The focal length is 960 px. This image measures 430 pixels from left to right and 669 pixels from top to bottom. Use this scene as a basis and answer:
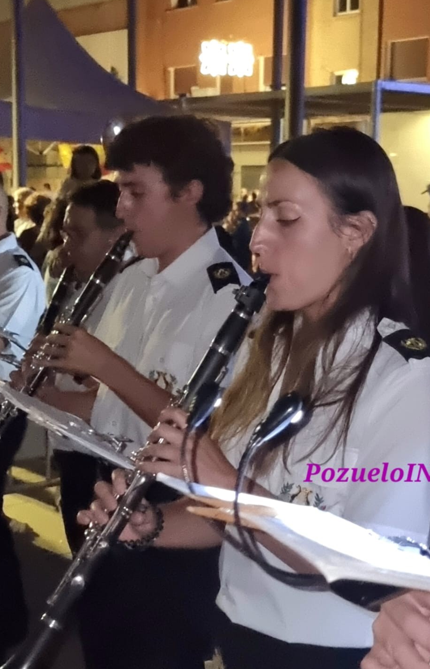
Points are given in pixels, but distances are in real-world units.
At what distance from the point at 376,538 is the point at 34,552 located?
4.09 metres

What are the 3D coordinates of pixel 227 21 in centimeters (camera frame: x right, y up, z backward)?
(29, 747, -2324)

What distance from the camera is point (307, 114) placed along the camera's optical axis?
9.39 meters

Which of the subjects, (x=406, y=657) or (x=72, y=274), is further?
(x=72, y=274)

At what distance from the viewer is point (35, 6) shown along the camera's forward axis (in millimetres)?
10619

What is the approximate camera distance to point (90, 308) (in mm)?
2918

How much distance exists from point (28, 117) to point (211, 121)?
7215 mm

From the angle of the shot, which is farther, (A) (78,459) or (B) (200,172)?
(A) (78,459)

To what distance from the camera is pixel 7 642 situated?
3606 millimetres

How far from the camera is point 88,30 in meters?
24.5

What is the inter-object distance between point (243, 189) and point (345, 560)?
63.4 ft

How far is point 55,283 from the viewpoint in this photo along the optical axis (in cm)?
523

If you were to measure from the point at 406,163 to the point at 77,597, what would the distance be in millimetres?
16097

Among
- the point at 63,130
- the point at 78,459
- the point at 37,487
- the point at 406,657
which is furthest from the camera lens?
the point at 63,130

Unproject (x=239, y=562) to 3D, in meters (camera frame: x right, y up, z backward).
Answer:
(0.04, -0.39, -1.63)

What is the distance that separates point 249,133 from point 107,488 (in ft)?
49.6

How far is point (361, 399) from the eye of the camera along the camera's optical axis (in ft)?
4.90

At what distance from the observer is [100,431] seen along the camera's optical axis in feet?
7.98

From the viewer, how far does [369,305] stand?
1.56 meters

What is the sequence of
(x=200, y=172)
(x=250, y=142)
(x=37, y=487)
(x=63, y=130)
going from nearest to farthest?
1. (x=200, y=172)
2. (x=37, y=487)
3. (x=63, y=130)
4. (x=250, y=142)

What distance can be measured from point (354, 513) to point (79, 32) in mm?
24858

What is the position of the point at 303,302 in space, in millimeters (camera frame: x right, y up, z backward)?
(145, 51, -1573)
